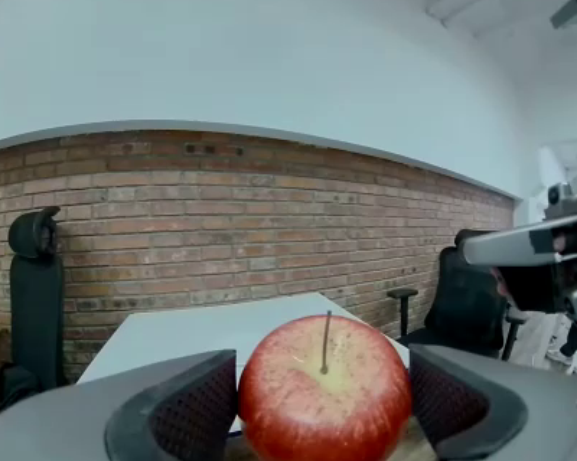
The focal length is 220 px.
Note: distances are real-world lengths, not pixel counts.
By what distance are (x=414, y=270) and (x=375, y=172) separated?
2.214 ft

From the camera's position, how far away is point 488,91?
1.474 metres

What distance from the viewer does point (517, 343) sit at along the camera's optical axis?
1.208 meters

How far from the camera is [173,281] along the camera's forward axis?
0.794 m

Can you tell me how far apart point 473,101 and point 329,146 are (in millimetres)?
1619

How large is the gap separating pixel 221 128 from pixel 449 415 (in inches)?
35.51

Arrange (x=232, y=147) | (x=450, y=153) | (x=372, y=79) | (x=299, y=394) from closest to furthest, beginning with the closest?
(x=299, y=394), (x=232, y=147), (x=372, y=79), (x=450, y=153)

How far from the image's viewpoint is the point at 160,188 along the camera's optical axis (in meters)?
0.785

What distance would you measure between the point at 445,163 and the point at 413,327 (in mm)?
1132

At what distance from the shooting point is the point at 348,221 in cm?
104.9

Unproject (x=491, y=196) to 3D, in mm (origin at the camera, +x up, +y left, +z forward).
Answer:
(406, -2041, 1651)

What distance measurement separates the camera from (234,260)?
872 millimetres

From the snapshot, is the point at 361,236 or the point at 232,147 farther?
the point at 361,236

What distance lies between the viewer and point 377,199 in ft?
3.656

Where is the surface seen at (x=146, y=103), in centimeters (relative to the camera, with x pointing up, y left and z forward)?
(42.6, 48.3, 63.8)

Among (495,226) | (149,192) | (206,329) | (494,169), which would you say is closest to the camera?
(206,329)

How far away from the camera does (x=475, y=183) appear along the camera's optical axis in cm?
137.4

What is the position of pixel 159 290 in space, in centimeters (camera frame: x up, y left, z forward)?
(-21.6, 49.7, 77.4)

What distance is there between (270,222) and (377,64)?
1011 mm

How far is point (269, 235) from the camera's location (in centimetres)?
92.1

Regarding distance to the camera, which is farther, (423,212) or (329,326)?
(423,212)

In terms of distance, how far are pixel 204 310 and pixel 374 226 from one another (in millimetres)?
907

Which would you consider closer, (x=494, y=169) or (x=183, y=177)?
(x=183, y=177)
